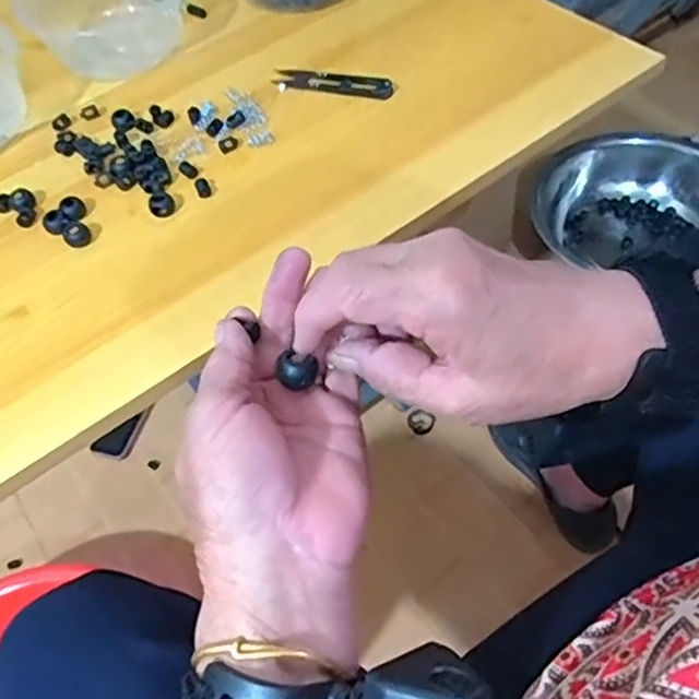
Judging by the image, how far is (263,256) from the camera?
17.44 inches

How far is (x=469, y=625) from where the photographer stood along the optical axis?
76.5 centimetres

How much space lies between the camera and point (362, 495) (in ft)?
0.796

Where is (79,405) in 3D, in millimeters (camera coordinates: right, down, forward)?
(-161, 34, 397)

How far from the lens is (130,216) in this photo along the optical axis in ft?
1.525

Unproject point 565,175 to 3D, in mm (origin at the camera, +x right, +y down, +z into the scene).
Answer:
(323, -261, 999)

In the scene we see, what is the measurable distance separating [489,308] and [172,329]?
25.7cm

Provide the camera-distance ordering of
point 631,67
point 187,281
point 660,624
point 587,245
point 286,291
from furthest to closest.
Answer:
point 587,245
point 631,67
point 187,281
point 286,291
point 660,624

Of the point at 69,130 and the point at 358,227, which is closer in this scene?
the point at 358,227

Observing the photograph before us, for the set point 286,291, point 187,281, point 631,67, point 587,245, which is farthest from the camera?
point 587,245

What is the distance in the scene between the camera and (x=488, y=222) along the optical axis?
41.66 inches

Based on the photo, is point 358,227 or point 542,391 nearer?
point 542,391

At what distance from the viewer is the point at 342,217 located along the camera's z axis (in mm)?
454

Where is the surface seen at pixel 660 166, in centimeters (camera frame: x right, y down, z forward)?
(45.6, -26.8, 97.8)

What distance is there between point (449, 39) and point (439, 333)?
0.383 metres

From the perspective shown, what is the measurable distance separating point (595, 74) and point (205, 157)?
0.296 metres

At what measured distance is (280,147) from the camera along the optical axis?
490mm

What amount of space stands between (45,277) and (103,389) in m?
0.093

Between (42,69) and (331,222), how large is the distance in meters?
0.295

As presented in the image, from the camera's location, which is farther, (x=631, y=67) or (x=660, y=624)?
(x=631, y=67)

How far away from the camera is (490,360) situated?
22.4 centimetres

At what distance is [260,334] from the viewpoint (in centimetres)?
28.3

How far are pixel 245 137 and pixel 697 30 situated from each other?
0.977 m
